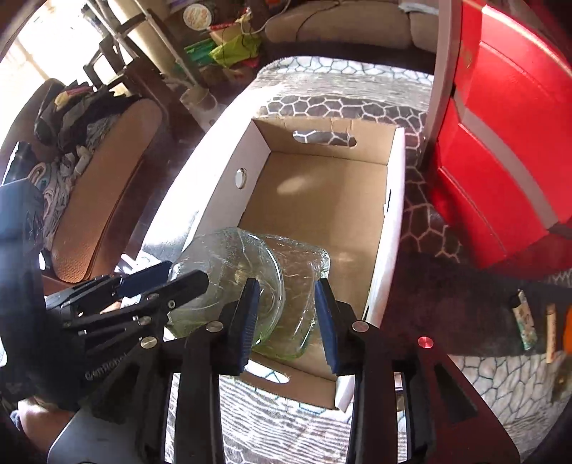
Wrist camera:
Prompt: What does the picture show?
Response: A black gripper reaches over an open cardboard box with clear, green-tinted dishware in it, on a patterned surface with seats and a large red object around it.

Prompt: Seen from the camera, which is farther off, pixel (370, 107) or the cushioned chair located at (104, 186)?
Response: The cushioned chair located at (104, 186) is the more distant one.

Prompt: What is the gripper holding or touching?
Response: It seems to have a clear glass or plastic dish between its fingers, though contact isn't certain.

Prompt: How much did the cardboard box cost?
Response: Can't tell from the photo.

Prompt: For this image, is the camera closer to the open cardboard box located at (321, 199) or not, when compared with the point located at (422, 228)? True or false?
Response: false

